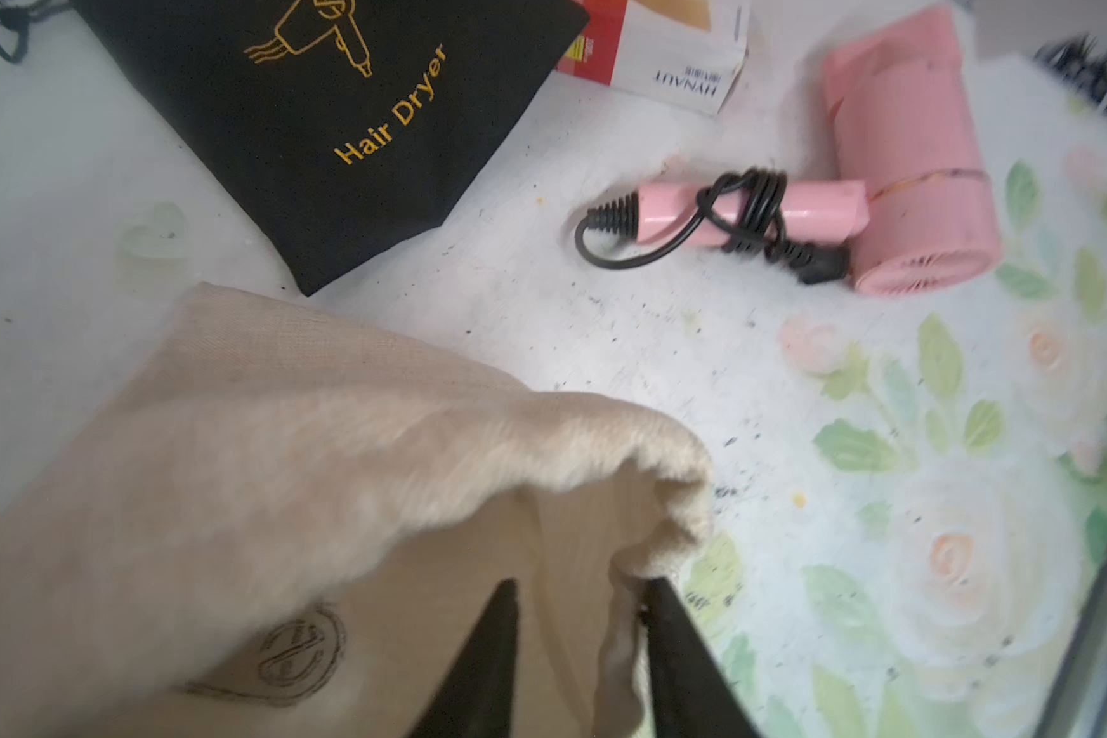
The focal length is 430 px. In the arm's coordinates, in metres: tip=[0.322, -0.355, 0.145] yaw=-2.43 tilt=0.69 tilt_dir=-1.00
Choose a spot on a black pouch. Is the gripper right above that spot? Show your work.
Black pouch: pixel (344, 103)
Going straight down, the gripper lands at: (587, 604)
Gap right in the picture ≈ -0.131 m
Gap up in the picture ≈ 0.228 m
Picture right, in the arm's axes = (cos(yaw), sin(yaw)) = (cos(-2.43), sin(-2.43)) = (-0.757, -0.653)
Picture up, in the arm's axes = (-sin(yaw), cos(yaw)) = (0.653, -0.757)
Move = gap right × picture right + gap up × picture up = -0.131 × (-0.757, -0.653) + 0.228 × (0.653, -0.757) = (0.248, -0.087) m
Target = tip + move = (0.322, -0.355) + (0.248, -0.087) = (0.570, -0.442) m
Length of the move = √(0.248² + (-0.087)²) = 0.263 m
Lined up (within 0.02 m)? 0.263 ≥ 0.02, so no
